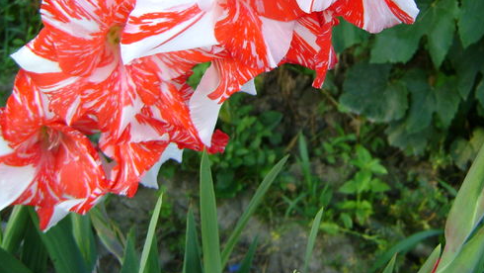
the blade of grass located at <251, 209> depth	595 millimeters.
